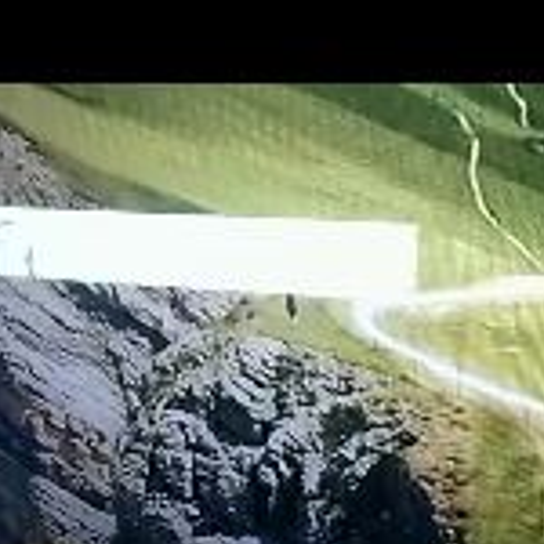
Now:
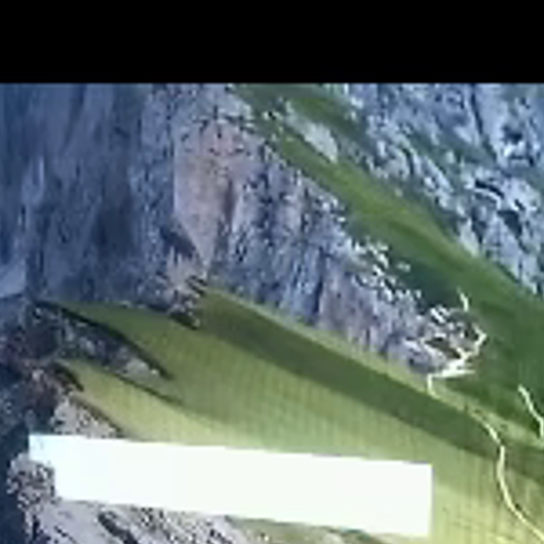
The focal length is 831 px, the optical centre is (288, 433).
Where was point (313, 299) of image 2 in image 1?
out of view
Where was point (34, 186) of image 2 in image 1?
out of view
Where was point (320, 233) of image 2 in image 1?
out of view
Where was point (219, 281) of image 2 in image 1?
out of view
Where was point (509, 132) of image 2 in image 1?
out of view
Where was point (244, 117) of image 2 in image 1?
out of view
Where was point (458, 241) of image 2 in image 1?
out of view
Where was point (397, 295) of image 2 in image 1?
out of view
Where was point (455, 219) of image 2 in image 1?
out of view
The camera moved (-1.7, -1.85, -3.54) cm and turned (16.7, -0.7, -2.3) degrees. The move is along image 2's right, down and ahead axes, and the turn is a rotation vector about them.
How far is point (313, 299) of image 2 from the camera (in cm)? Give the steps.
Match in image 1: out of view, so can't triangulate
Depth ≈ 37.5 cm
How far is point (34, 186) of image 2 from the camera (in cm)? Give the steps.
Match in image 1: out of view, so can't triangulate
Depth ≈ 41.3 cm
